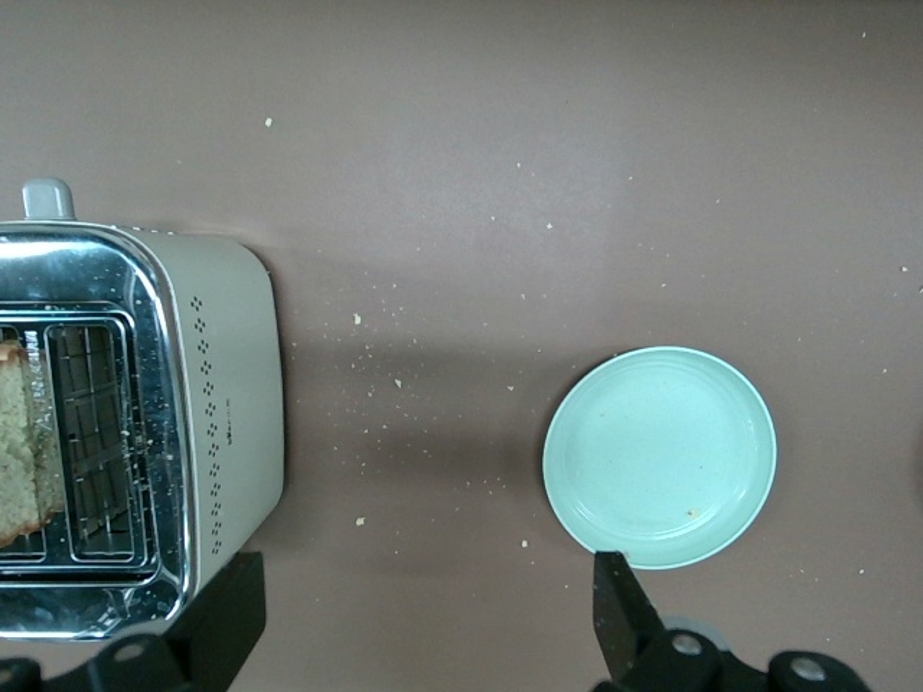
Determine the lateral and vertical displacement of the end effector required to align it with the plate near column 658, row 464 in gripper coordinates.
180 millimeters right, 66 millimeters down.
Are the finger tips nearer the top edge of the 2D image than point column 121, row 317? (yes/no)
No.
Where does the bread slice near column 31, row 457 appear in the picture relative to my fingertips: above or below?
Above.
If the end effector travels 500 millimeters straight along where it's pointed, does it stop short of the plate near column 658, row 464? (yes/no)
No.
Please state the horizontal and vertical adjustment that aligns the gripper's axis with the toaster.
167 millimeters left, 59 millimeters up.
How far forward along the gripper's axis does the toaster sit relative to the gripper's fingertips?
142 millimeters.
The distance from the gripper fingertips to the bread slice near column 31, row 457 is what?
276 millimeters.
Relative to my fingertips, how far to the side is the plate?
180 millimeters right.
